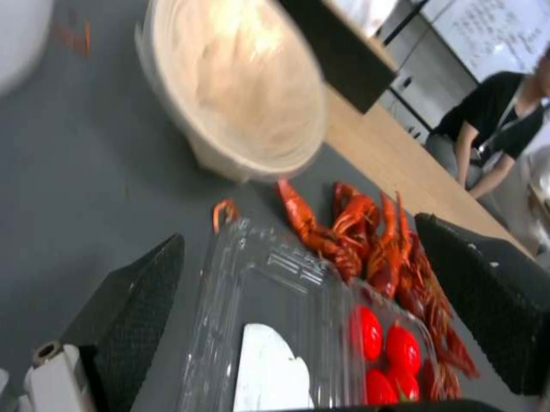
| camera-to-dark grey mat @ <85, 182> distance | 175 millimetres |
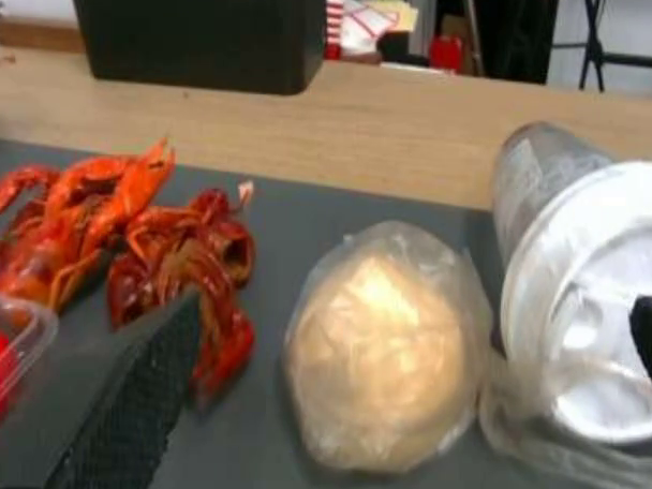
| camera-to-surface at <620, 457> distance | 202 millimetres |
